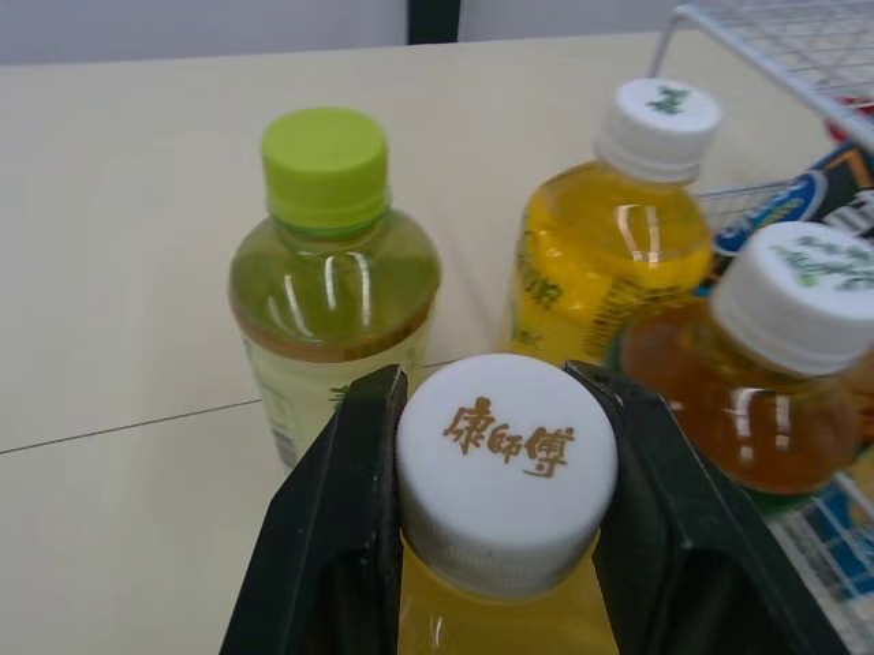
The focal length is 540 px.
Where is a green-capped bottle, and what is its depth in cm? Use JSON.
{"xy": [335, 276], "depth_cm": 13.7}
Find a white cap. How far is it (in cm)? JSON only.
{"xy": [508, 444], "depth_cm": 7.3}
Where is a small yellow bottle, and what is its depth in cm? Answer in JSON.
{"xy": [615, 242], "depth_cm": 16.0}
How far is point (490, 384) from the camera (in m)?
0.081
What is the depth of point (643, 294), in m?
0.162
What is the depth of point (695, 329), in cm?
12.5
